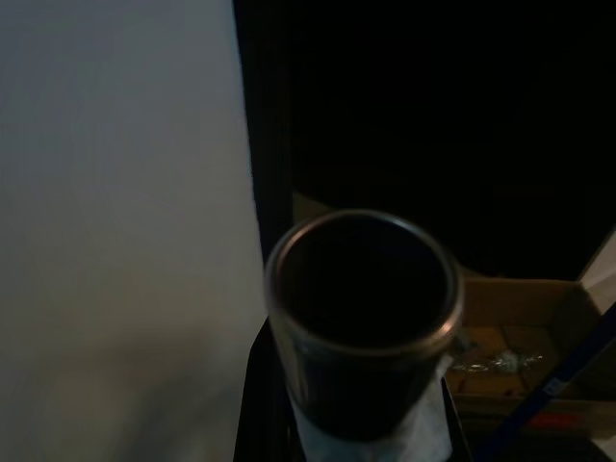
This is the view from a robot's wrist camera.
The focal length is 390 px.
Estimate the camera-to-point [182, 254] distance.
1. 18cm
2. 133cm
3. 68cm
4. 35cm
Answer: 4
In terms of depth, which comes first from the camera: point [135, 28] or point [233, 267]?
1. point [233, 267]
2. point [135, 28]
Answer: 2
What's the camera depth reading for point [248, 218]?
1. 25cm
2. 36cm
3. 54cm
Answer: 2
